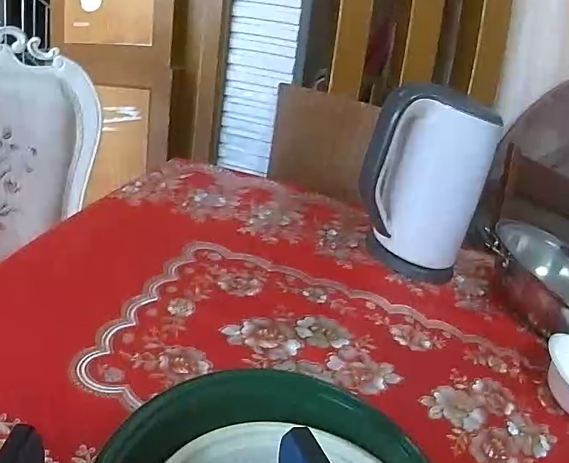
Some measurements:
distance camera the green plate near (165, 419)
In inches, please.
6.5
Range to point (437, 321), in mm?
518
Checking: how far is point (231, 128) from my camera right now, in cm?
121.3
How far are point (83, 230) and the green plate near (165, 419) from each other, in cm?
42.1
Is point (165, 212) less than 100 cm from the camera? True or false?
true
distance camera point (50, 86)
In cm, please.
71.7
